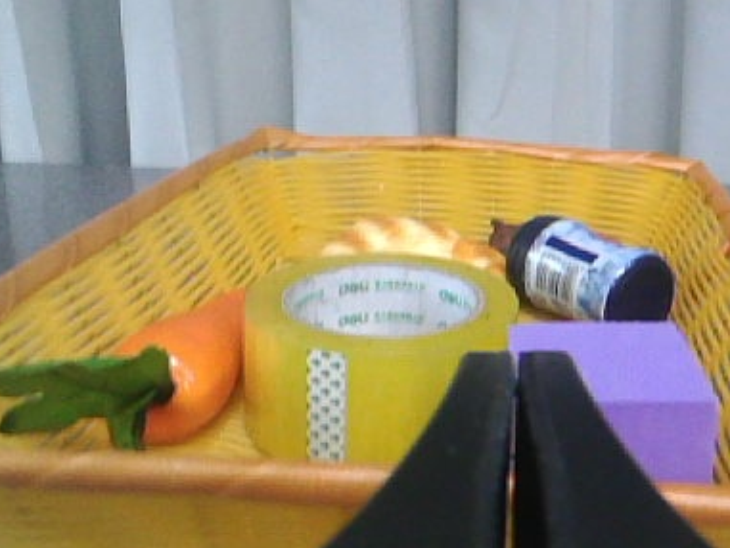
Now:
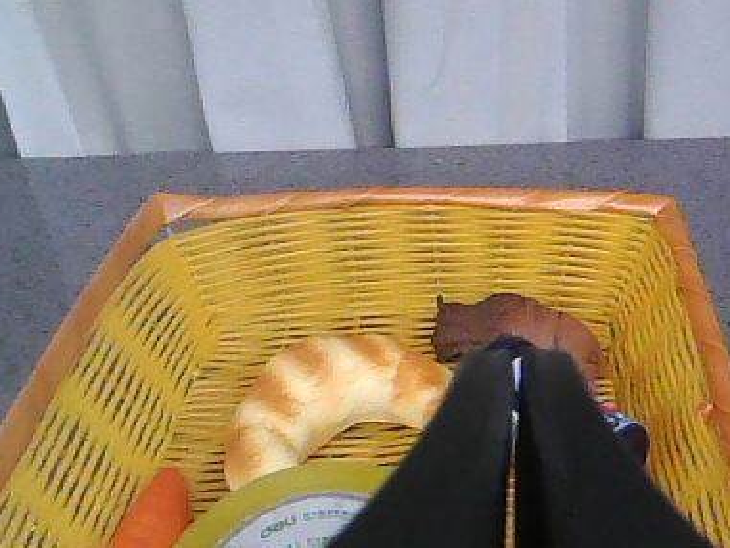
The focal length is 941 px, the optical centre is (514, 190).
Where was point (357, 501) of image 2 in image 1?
[421, 271]
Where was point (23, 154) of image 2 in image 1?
[135, 164]
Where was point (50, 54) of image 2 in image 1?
[179, 69]
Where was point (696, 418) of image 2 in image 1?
[717, 257]
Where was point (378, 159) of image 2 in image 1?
hidden
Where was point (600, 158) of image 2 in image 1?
hidden
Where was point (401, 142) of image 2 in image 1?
hidden
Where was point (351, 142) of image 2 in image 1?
hidden
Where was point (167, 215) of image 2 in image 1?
[270, 142]
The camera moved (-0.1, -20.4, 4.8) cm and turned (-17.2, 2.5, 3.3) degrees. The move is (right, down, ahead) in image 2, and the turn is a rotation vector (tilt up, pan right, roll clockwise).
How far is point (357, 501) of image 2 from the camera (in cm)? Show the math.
In image 1: (421, 271)
Lens distortion: small
Without the rotation = (421, 271) rotated by (17.2, -2.5, -3.3) degrees = (374, -8)
Parallax in y = -8 − 501 = -509 px
Pixels from centre = -8 − 190 = -198 px
Depth = (focal length × move down − pixels from centre × move ahead) / parallax = (941 × (-20.4) − (-198) × 4.8) / (-509) = (-19196.4 − (-950.4)) / (-509) = -18246 / (-509) = 35.8 cm
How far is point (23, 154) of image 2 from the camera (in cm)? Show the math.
In image 1: (135, 164)
Lens distortion: small
Without the rotation = (135, 164) rotated by (17.2, -2.5, -3.3) degrees = (55, -108)
Parallax in y = -108 − 154 = -262 px
Pixels from centre = -108 − 190 = -298 px
Depth = (focal length × move down − pixels from centre × move ahead) / parallax = (941 × (-20.4) − (-298) × 4.8) / (-262) = (-19196.4 − (-1430.4)) / (-262) = -17766 / (-262) = 67.8 cm
